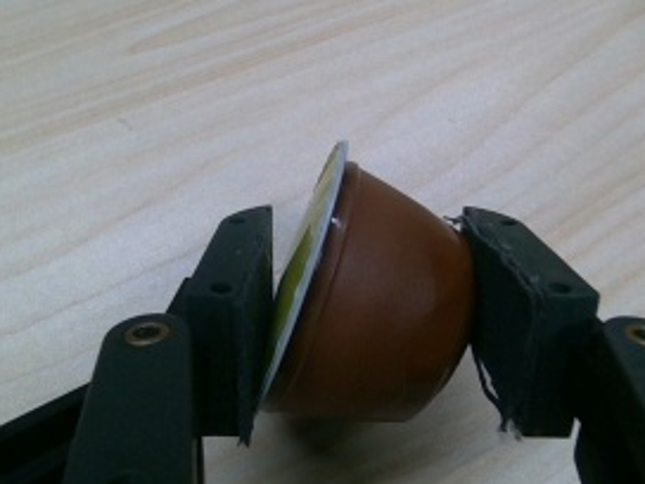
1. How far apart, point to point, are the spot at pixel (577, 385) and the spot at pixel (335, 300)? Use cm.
3.7 cm
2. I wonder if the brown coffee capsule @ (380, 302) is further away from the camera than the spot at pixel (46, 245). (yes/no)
No
